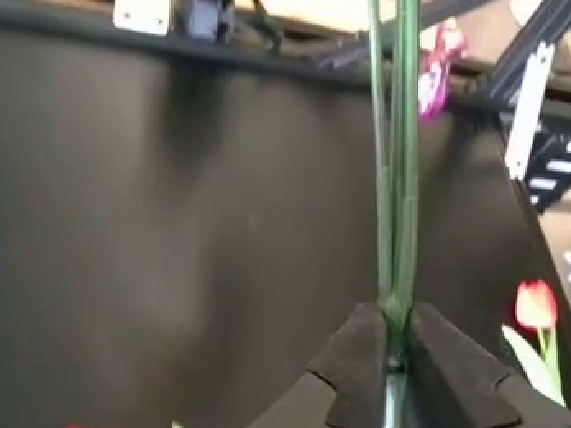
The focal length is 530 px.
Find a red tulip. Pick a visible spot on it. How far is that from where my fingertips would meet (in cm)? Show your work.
Where the fingertips would meet: at (395, 333), depth: about 11.0 cm
Red tulip: at (534, 304), depth: about 51.9 cm
Ahead = object depth - fingertip depth = 51.9 - 11.0 = 40.9 cm
Right of the fingertips: about 17.3 cm
Down from the fingertips: about 4.3 cm
Distance = sqrt(ahead^2 + right^2 + down^2) = sqrt(40.9^2 + 17.3^2 + 4.3^2) = 44.6 cm
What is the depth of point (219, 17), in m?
0.525
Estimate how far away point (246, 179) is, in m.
0.490
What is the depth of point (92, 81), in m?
0.486
